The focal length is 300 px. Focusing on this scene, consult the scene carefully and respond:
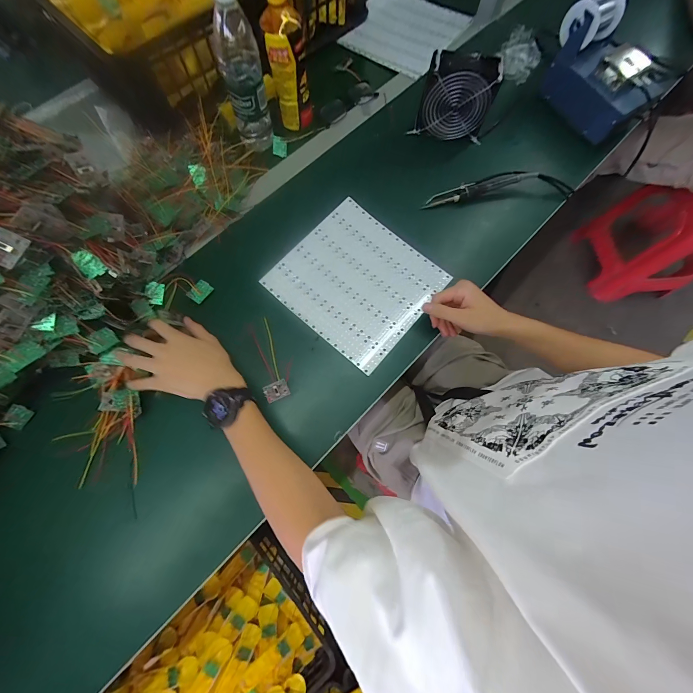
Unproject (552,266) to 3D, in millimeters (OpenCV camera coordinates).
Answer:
(1006, -392, 1460)

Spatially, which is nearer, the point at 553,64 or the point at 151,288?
the point at 151,288

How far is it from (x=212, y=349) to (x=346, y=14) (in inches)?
30.61

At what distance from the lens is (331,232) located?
1.741 feet

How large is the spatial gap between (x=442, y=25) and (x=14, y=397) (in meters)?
1.107

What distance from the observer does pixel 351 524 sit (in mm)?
300

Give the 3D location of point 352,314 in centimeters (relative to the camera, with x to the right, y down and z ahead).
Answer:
(1.0, -5.3, 49.6)

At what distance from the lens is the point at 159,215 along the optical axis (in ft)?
1.601

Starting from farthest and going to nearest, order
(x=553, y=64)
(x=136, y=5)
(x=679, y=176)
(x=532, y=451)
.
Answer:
(x=679, y=176) > (x=553, y=64) > (x=136, y=5) > (x=532, y=451)

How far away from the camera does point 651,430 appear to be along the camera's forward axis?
19.4 centimetres

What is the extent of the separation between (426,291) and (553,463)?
0.338 m

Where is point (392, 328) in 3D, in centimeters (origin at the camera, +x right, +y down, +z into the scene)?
(7.5, -3.0, 49.0)

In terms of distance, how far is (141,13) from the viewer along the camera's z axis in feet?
1.569

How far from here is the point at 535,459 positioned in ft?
0.807

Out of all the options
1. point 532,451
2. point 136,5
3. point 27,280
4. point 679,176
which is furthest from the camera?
point 679,176

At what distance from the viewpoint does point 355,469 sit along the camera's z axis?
3.699ft

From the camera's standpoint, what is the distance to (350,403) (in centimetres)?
48.1

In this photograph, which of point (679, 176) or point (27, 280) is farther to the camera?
point (679, 176)

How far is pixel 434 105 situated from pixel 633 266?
131.2 centimetres

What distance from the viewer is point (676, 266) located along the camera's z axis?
1.246m

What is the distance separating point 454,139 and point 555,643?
73.7 centimetres

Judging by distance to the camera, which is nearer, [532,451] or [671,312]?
[532,451]

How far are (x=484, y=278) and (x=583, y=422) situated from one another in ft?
1.897
